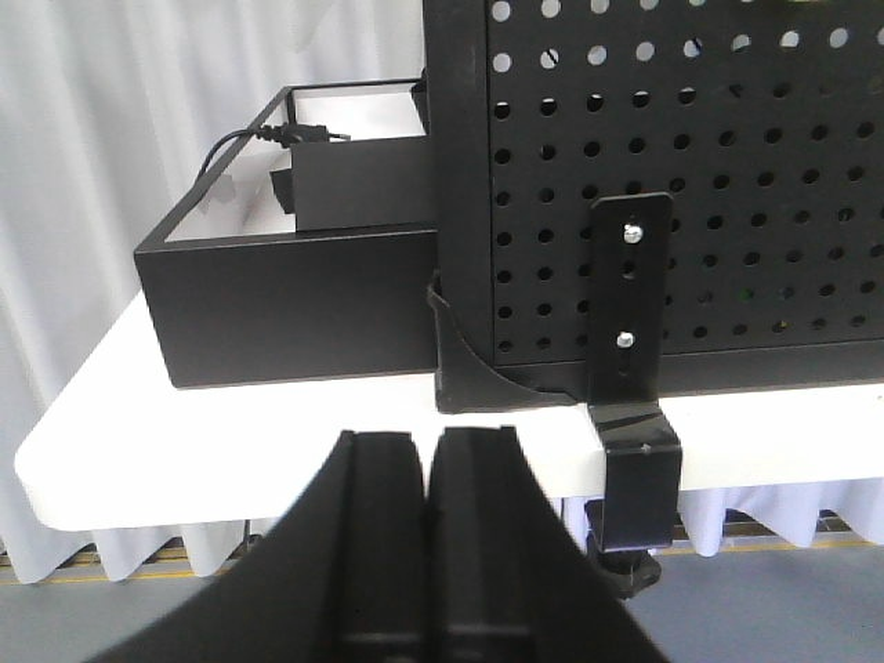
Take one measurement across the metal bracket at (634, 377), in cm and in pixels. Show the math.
Actual size ≈ 14.6 cm
Endpoints: (634, 196), (634, 550)
Size in the image = 550 - 196 = 354 px
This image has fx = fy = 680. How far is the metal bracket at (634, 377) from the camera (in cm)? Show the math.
Distance from the camera = focal length · actual size / size in the image = 680 · 14.6 / 354 = 28.0 cm
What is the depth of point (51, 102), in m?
0.920
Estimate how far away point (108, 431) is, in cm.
30.7
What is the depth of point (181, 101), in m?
0.940
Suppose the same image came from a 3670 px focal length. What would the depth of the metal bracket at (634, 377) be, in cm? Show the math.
Distance from the camera = focal length · actual size / size in the image = 3670 · 14.6 / 354 = 151.4 cm
